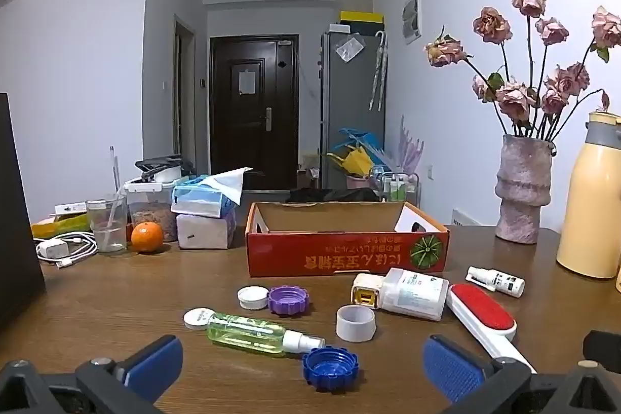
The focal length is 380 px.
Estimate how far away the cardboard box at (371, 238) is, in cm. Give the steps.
True size ≈ 31.9 cm
Opposite edges: (246, 239), (448, 238)
Size in pixels = √((448 - 246)² + (239 - 238)²) = 202 px
Depth = focal length · true size / size in pixels = 380 · 31.9 / 202 = 60.0 cm
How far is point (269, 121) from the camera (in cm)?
472.5
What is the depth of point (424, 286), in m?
0.46
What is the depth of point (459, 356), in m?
0.12
